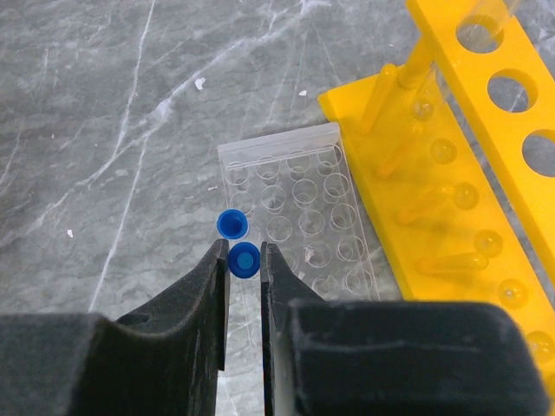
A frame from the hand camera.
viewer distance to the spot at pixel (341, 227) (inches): 9.8
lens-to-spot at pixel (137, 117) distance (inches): 10.7
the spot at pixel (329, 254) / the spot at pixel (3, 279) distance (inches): 8.7
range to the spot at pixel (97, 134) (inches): 10.6
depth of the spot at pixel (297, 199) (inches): 10.0
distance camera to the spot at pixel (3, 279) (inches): 9.7
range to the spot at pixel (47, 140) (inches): 10.6
